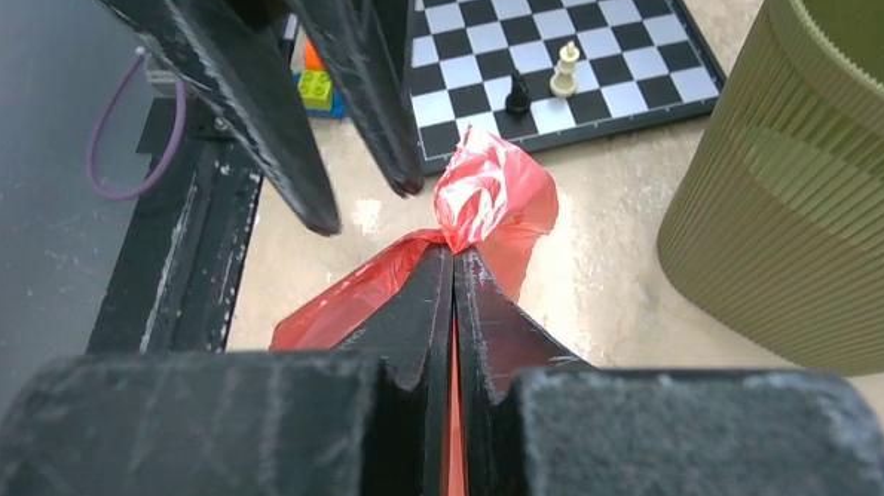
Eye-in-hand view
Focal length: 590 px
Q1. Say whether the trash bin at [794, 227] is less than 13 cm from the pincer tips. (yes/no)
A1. no

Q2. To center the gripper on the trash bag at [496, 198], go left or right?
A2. Right, as far as I can tell.

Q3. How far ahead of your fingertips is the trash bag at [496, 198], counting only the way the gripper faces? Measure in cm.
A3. Roughly 0.7 cm ahead of the tips.

